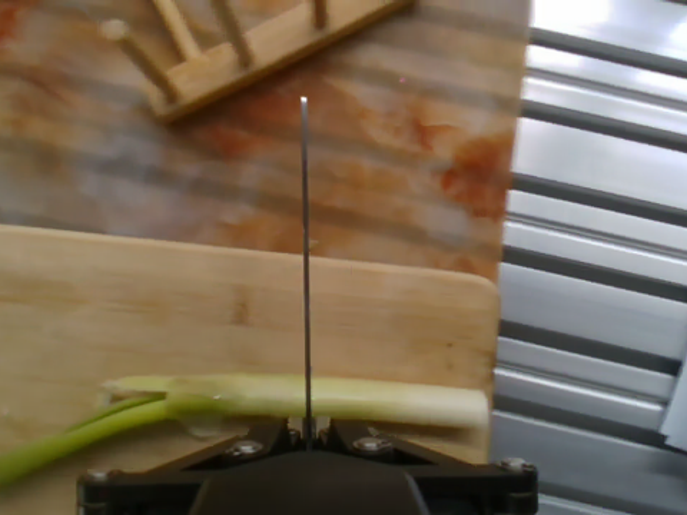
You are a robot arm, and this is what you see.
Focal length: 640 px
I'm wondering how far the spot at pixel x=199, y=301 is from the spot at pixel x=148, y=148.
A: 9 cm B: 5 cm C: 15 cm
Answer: A: 9 cm
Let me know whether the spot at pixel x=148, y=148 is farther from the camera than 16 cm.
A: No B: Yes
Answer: B: Yes
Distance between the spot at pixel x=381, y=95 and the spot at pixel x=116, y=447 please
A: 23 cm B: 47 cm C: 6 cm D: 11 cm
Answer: A: 23 cm
